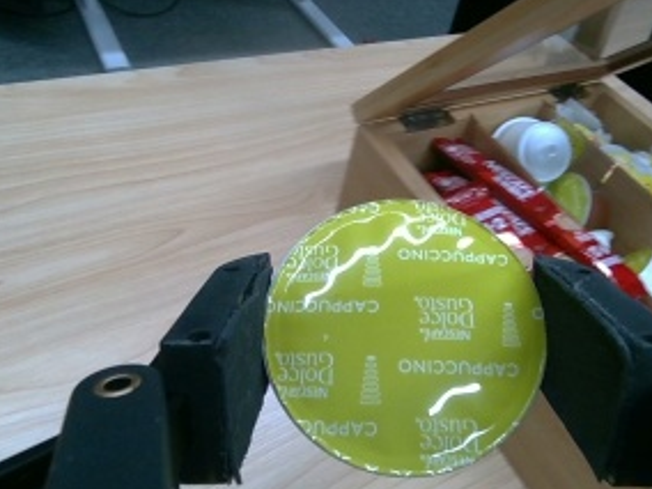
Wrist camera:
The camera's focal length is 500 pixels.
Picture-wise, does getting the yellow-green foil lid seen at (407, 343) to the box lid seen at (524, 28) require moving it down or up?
up
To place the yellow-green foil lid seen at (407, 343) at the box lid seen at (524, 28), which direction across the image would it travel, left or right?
right
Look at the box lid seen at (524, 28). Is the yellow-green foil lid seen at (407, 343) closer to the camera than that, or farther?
closer
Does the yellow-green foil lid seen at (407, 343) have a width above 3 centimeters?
yep
